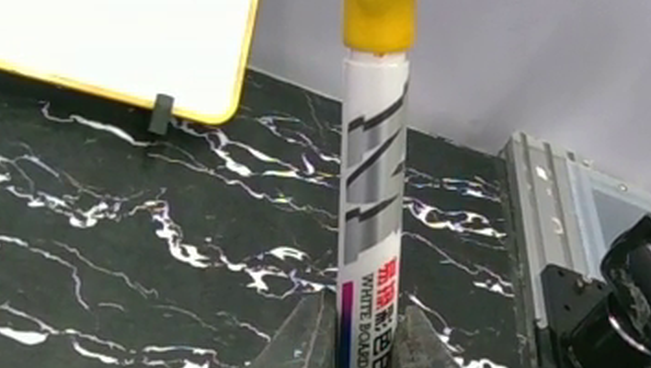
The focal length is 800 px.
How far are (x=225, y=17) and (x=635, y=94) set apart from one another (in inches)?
16.31

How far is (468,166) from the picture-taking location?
75.9 cm

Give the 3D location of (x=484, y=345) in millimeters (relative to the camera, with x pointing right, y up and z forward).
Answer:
(121, -122, 590)

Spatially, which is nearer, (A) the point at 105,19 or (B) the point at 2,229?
(B) the point at 2,229

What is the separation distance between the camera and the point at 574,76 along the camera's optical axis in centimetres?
77.3

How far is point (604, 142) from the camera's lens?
82.0 cm

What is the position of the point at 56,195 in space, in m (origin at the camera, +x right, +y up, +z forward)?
(-0.179, -0.009, 0.544)

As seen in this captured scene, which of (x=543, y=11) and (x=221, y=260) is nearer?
(x=221, y=260)

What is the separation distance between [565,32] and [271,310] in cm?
40.3

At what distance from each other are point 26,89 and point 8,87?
0.042ft

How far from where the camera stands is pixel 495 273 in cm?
65.7

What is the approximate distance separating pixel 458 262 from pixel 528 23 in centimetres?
24.7

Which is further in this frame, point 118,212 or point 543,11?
point 543,11

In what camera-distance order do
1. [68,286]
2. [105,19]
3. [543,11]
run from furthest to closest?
[543,11] > [105,19] > [68,286]

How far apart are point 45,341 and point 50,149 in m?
0.163

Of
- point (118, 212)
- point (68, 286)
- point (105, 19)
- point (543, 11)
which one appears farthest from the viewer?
point (543, 11)

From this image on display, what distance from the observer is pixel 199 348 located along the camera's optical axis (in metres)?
0.495

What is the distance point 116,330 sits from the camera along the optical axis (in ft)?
1.590

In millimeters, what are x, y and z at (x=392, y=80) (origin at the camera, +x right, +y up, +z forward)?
(9, 14, 106)

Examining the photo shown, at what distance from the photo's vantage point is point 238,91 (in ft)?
2.072

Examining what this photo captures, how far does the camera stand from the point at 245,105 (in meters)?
0.696

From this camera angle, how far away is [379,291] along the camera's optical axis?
122 millimetres

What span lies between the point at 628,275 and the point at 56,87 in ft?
1.452
